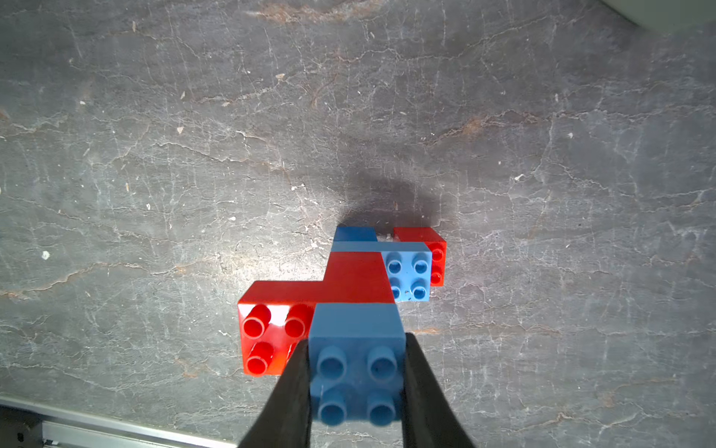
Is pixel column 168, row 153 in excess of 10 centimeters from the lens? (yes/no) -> yes
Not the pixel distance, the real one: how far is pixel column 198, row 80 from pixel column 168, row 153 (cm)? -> around 5.9 centimeters
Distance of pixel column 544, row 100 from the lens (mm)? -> around 192 millimeters
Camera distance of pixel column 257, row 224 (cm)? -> around 21.3 centimeters
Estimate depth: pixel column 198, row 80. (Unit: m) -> around 0.191 meters
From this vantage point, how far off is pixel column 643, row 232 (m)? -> around 0.212 meters
